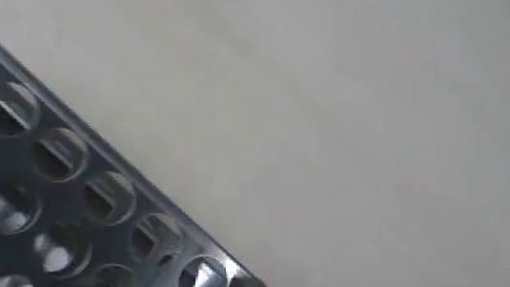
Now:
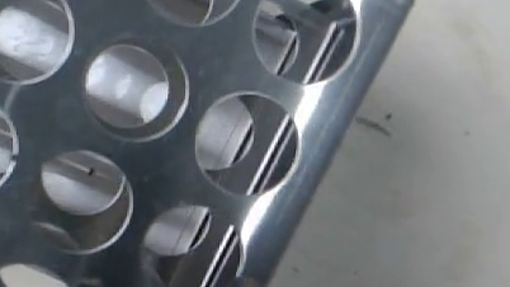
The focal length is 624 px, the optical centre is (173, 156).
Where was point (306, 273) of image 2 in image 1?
out of view
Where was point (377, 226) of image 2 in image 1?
out of view
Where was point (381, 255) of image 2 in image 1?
out of view
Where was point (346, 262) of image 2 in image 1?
out of view
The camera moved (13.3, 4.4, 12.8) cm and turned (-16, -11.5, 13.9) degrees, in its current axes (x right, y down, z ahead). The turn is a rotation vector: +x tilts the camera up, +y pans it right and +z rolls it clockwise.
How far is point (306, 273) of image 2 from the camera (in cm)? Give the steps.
In image 1: out of view, so can't triangulate
Depth ≈ 22.3 cm
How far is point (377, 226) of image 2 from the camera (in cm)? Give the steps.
In image 1: out of view, so can't triangulate
Depth ≈ 22.3 cm
